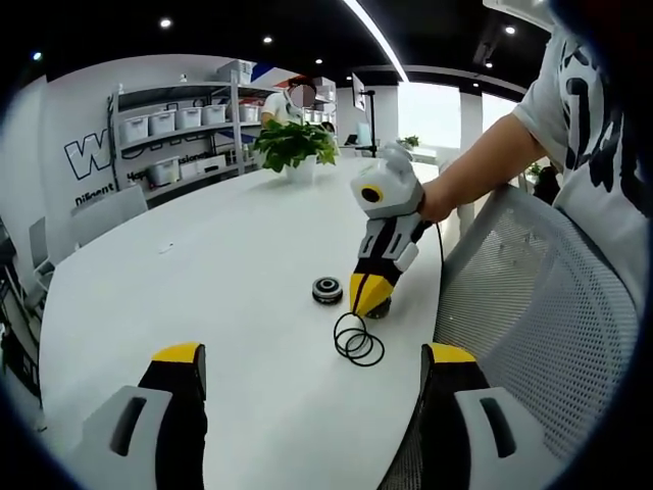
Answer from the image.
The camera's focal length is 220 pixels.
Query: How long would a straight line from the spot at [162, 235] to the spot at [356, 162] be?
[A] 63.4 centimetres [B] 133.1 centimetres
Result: B
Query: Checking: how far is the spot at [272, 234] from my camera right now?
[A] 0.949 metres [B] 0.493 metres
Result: B
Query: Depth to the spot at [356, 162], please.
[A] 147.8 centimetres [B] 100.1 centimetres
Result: A
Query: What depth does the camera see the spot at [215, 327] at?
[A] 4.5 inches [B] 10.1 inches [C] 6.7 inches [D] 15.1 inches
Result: B
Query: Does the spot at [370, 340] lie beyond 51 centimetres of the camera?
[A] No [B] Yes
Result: A
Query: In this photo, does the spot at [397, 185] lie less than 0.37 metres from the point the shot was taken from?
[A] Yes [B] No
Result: A
